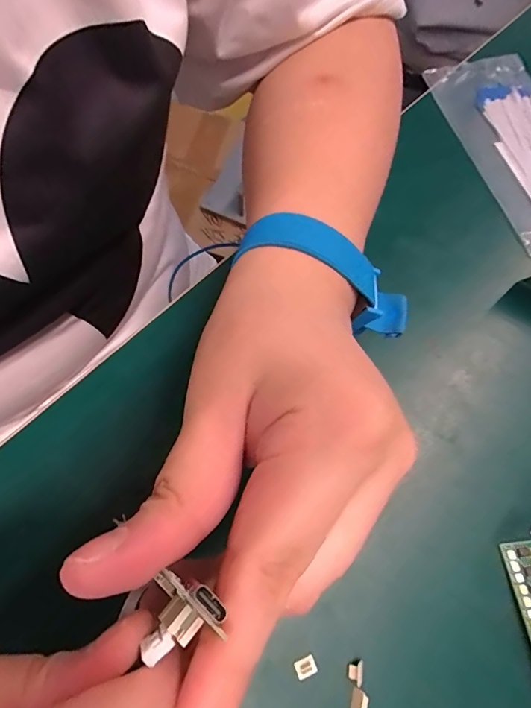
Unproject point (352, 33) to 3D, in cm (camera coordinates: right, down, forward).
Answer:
(4.8, -17.6, 22.8)

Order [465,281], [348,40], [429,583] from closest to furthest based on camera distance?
[429,583]
[348,40]
[465,281]

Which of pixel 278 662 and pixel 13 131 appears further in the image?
pixel 278 662

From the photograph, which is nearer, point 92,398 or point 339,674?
point 339,674

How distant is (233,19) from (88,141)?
10.9 centimetres

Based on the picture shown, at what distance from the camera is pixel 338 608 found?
0.18 m

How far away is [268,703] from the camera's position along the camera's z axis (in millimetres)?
162

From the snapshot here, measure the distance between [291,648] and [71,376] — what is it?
0.20 m

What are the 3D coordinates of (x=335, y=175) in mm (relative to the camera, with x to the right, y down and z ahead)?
(38, -99, 230)

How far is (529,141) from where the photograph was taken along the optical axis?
11.35 inches

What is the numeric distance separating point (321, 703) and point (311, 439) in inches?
5.44

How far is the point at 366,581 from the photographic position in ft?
0.60

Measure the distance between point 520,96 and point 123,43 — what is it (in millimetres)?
295

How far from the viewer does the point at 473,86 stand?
12.31 inches

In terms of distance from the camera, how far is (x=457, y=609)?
180 millimetres

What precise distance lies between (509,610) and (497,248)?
0.20 metres

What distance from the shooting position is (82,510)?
186 millimetres

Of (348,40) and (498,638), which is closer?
(498,638)

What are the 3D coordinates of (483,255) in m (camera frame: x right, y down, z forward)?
(0.140, -0.063, 0.267)

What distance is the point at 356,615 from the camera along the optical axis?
0.18 meters

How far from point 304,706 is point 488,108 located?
37.8 cm

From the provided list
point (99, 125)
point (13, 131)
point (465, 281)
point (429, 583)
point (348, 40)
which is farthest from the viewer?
point (465, 281)

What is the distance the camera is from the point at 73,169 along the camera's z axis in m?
0.16
